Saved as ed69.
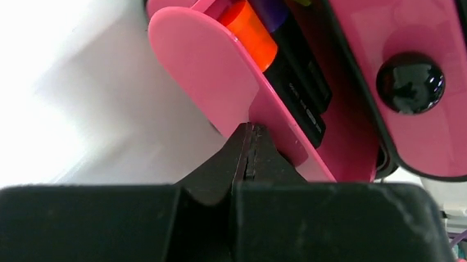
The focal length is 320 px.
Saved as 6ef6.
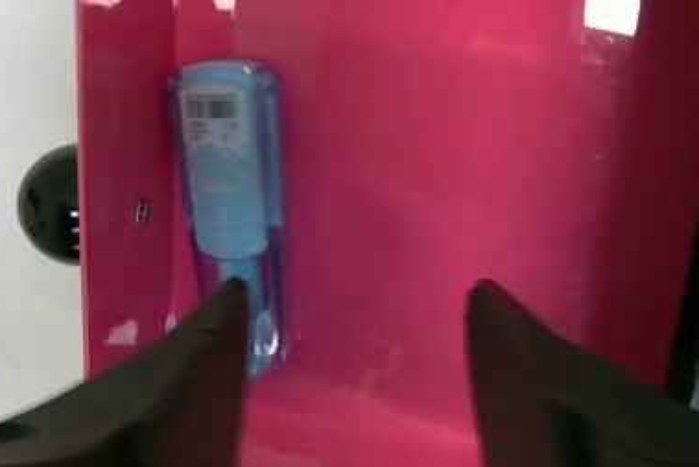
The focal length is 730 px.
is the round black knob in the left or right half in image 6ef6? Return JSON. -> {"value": "left"}
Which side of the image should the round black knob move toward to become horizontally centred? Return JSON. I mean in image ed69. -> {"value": "left"}
